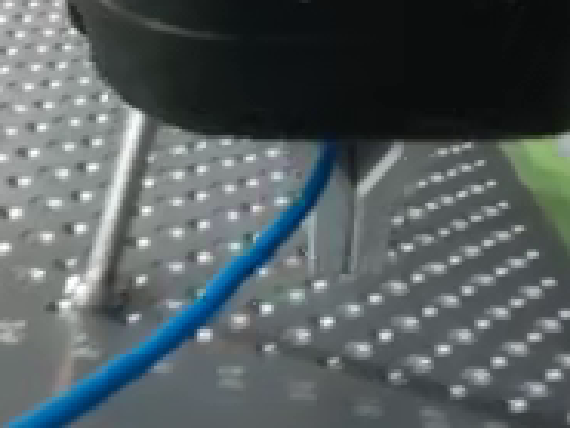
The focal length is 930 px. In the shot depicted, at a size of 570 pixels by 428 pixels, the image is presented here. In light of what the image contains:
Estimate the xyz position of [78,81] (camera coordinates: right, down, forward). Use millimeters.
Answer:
(-85, -54, 383)

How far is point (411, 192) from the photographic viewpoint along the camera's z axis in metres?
0.397

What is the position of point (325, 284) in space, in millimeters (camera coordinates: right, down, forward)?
(13, 24, 310)

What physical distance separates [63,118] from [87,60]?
0.060 meters

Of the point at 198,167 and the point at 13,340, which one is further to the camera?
the point at 198,167

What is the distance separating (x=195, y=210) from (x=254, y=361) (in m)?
0.077

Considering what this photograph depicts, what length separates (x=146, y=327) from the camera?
0.261 m

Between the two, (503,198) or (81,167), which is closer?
(81,167)

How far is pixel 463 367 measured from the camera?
296mm

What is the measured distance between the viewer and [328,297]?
0.305 m

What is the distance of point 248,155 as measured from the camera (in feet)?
1.231

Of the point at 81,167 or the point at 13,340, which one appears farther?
the point at 81,167

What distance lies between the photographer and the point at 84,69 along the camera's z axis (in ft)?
1.295

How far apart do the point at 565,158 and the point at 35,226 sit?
31.4cm

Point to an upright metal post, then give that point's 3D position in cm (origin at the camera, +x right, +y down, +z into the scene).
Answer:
(118, 207), at (-4.4, -0.2, 24.9)

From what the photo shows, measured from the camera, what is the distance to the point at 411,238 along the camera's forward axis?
36.0 centimetres

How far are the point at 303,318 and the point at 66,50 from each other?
0.601 ft

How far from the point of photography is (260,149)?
1.260 feet
